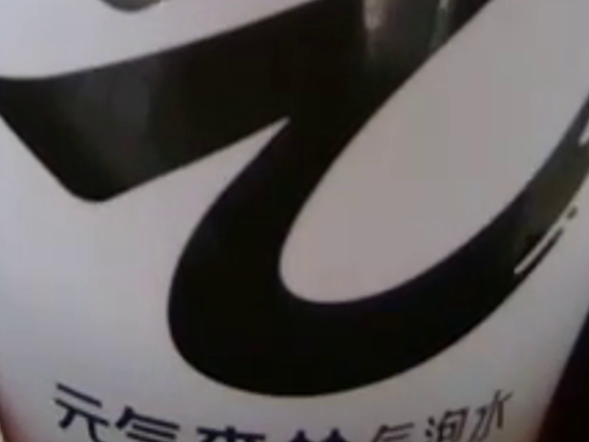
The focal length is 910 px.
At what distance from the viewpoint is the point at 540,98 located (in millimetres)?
64

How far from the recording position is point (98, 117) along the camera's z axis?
0.197 ft

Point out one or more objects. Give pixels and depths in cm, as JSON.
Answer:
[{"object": "bottle", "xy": [297, 64], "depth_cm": 5.8}]

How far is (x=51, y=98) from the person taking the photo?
0.196 ft

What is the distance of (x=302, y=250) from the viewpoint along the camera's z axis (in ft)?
0.217

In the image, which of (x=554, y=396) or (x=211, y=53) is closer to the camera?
(x=211, y=53)

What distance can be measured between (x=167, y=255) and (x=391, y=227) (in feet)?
0.054

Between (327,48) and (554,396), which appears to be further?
(554,396)

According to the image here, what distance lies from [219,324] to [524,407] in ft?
0.109

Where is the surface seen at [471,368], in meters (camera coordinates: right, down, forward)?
(0.014, 0.012, 0.078)

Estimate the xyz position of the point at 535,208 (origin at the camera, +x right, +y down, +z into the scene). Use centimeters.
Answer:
(1.8, -0.1, 7.0)

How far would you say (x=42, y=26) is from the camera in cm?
5.7

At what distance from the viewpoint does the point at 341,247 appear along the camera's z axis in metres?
0.066

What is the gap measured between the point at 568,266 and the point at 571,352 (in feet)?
0.068

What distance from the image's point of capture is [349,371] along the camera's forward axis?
74 millimetres

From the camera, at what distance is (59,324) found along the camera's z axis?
0.073 metres
